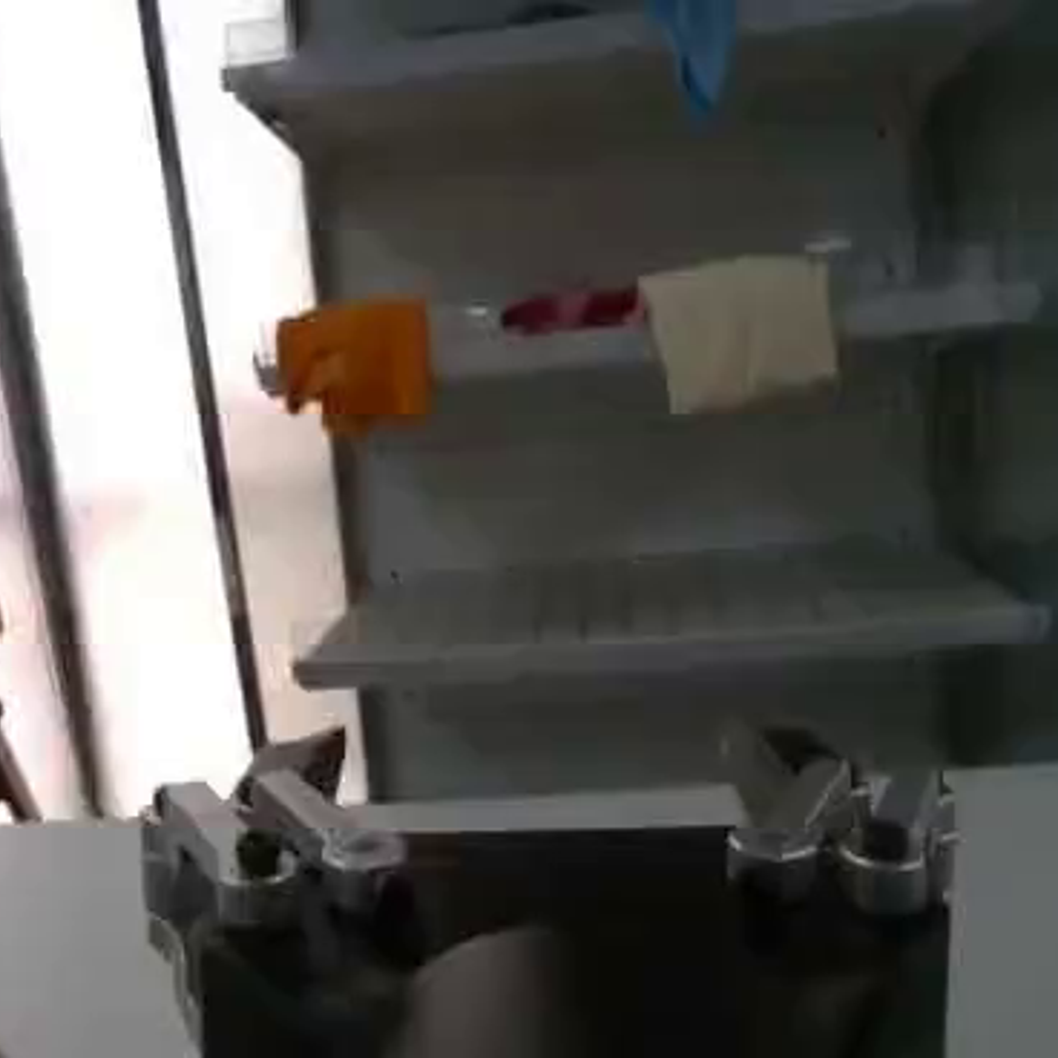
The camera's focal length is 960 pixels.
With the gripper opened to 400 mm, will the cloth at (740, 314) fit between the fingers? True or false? True.
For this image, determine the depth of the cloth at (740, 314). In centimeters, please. 106.9
